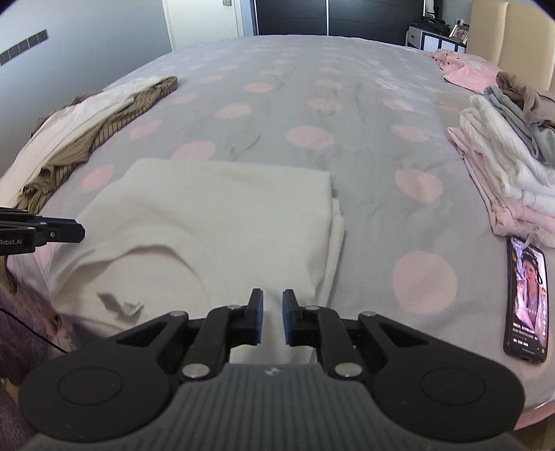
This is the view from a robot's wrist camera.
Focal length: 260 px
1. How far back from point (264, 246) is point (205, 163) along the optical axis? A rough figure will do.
Roughly 75 millimetres farther from the camera.
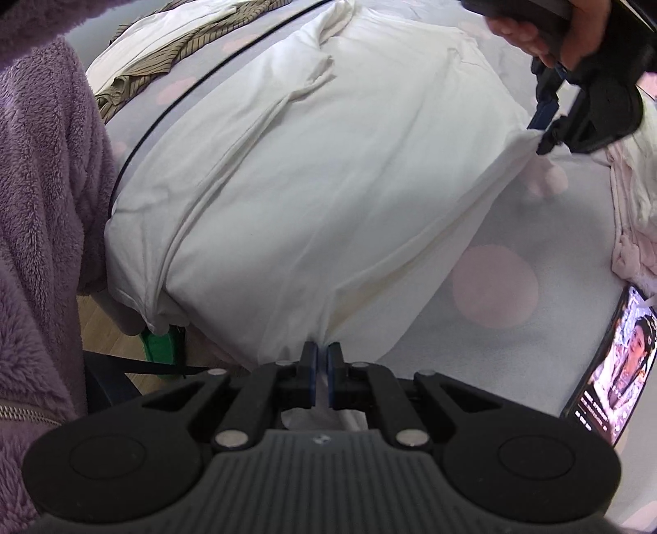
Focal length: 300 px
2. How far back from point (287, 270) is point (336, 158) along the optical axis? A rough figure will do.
Roughly 41 millimetres farther from the camera.
